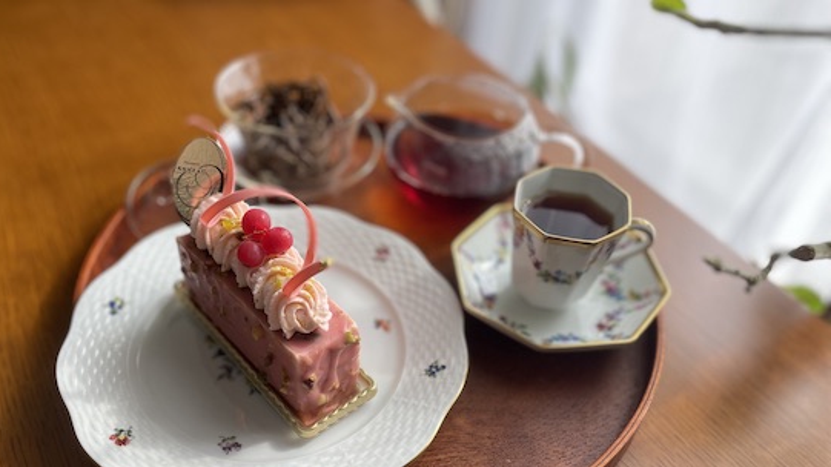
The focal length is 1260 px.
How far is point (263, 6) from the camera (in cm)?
98.0
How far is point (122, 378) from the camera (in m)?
0.650
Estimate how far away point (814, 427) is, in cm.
66.3
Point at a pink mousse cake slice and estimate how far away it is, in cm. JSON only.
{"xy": [274, 355], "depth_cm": 62.5}
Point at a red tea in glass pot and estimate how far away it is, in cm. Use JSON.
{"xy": [466, 135], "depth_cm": 79.2}
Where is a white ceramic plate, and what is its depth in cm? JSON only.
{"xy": [217, 410], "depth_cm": 64.3}
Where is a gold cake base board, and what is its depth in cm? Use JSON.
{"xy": [268, 389], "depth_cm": 64.8}
